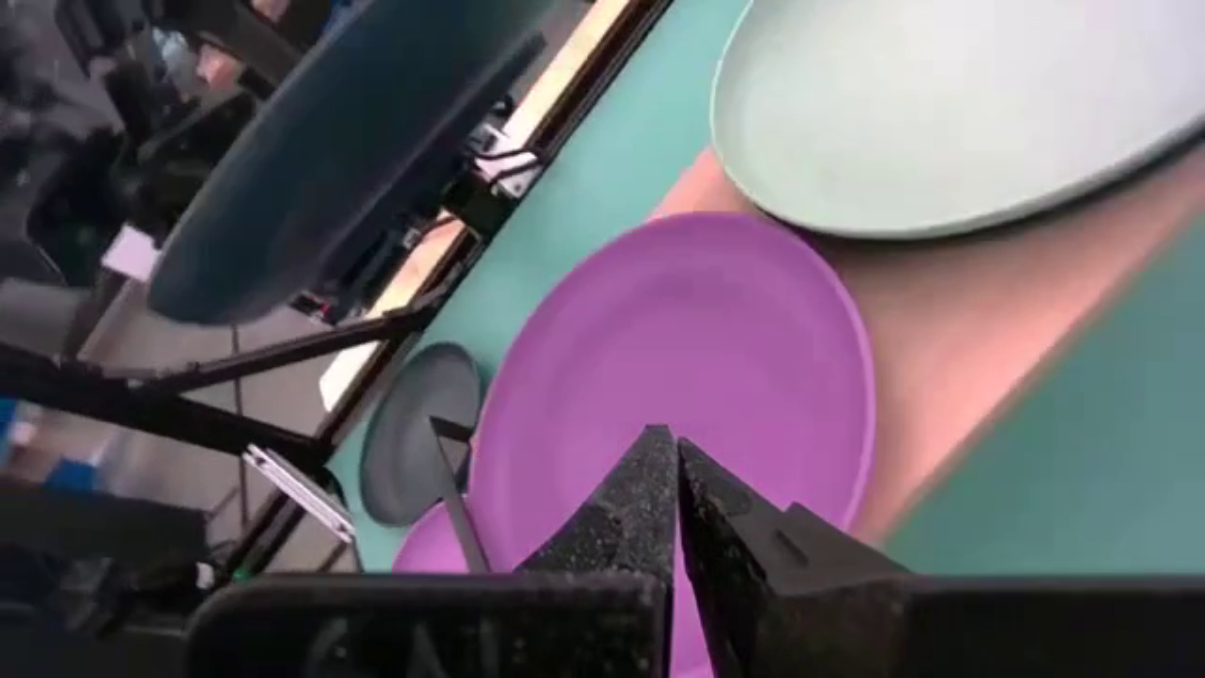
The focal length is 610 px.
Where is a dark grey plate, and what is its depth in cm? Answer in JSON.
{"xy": [437, 383], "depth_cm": 63.3}
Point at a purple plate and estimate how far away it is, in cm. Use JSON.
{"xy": [697, 336], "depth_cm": 26.0}
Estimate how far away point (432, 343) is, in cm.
67.0
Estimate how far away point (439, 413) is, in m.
0.62
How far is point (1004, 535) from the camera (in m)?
0.29
